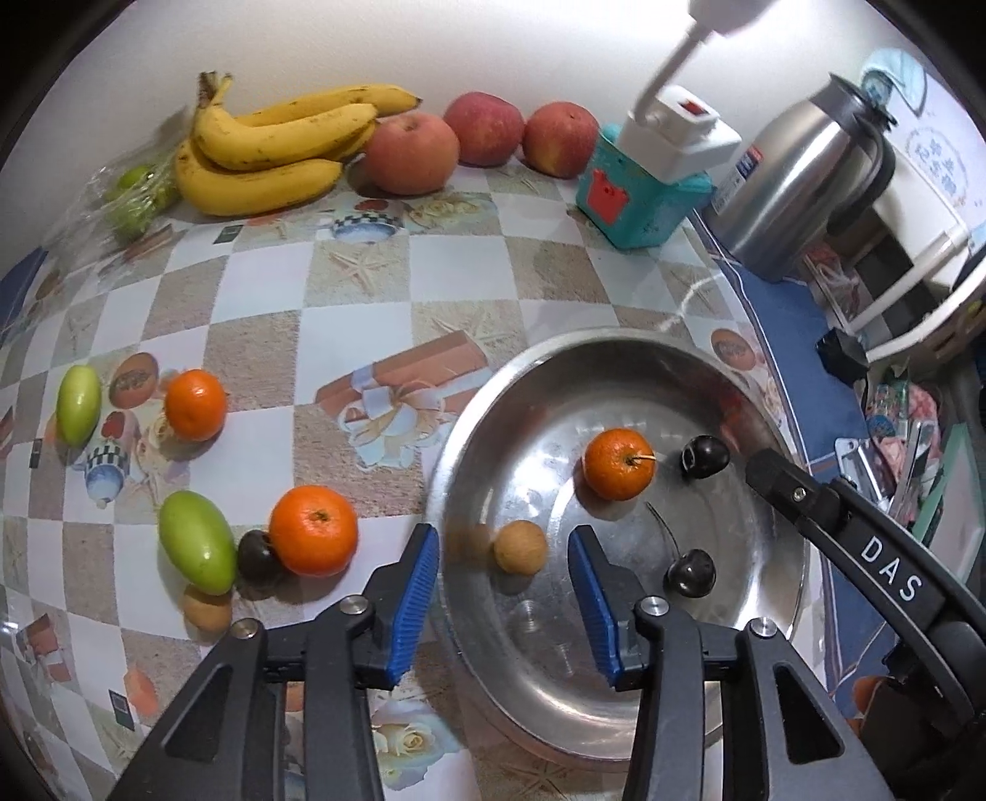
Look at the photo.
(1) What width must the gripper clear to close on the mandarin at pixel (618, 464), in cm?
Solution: 3.7 cm
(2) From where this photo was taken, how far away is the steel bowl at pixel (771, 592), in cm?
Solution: 18.2 cm
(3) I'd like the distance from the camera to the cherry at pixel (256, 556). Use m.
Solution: 0.135 m
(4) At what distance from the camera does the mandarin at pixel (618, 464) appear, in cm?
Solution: 17.4 cm
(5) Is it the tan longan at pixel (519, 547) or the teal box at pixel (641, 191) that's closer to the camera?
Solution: The tan longan
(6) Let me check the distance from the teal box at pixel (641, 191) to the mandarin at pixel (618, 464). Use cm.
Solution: 19.8 cm
